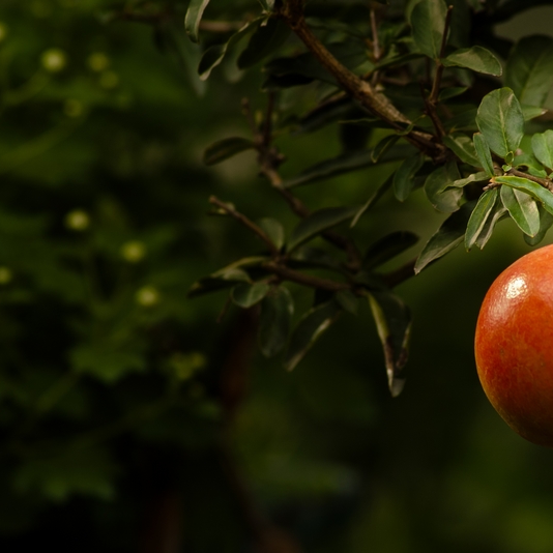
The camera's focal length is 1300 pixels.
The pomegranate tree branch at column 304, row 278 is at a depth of 55.0 centimeters.
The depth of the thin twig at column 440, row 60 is 48.9 centimeters.
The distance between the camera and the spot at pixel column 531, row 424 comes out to 43.4 centimeters.
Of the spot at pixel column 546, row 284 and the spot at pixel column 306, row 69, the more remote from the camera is the spot at pixel column 306, row 69.
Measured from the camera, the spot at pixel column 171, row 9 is 65.0 centimeters away.
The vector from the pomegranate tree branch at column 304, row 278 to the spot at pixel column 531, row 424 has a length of 15.1 centimeters.
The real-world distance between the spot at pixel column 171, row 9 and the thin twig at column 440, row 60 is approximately 21.2 centimeters.
